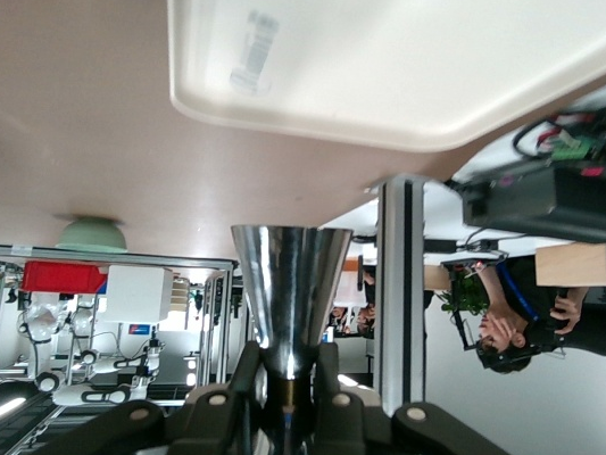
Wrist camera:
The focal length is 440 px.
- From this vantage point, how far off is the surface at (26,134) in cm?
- 41.3 centimeters.
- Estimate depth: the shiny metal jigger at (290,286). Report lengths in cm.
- 13.1 centimeters.
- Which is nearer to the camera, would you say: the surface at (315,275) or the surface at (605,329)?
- The surface at (315,275).
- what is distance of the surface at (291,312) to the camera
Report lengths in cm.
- 13.3 centimeters.
